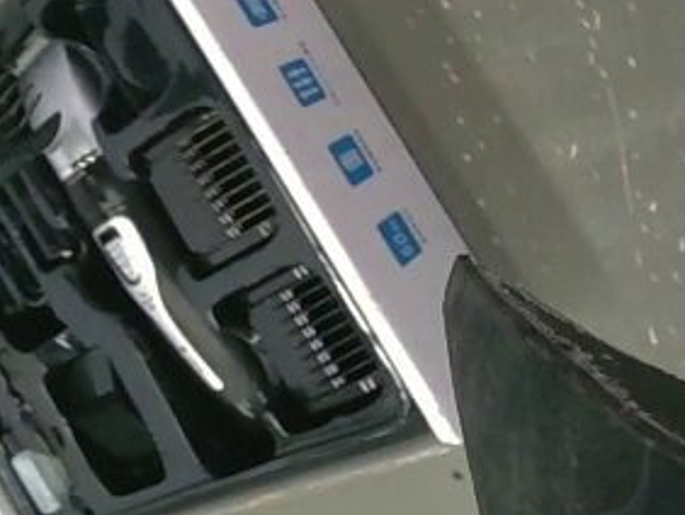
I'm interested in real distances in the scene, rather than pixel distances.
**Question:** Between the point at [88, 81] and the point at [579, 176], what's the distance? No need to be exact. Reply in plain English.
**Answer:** The vector from the point at [88, 81] to the point at [579, 176] has a length of 18 cm.

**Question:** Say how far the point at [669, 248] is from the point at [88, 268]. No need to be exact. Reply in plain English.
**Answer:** The direct distance between the point at [669, 248] and the point at [88, 268] works out to 21 cm.

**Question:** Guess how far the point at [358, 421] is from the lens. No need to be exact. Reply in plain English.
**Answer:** The depth of the point at [358, 421] is 32 cm.

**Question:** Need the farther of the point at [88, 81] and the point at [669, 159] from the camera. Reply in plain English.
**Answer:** Of the point at [88, 81] and the point at [669, 159], the one with the larger depth is the point at [88, 81].

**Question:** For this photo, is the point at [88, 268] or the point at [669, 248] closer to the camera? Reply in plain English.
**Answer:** Comparing the point at [88, 268] with the point at [669, 248], the nearer to the camera is the point at [669, 248].

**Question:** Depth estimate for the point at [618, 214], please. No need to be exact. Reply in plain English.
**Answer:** The distance from the camera to the point at [618, 214] is 30 cm.

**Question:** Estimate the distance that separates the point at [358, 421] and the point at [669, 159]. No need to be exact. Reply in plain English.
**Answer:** Measured point to point, the point at [358, 421] and the point at [669, 159] are 12 cm apart.

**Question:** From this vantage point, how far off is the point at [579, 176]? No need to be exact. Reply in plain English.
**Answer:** In camera coordinates, the point at [579, 176] has a depth of 30 cm.

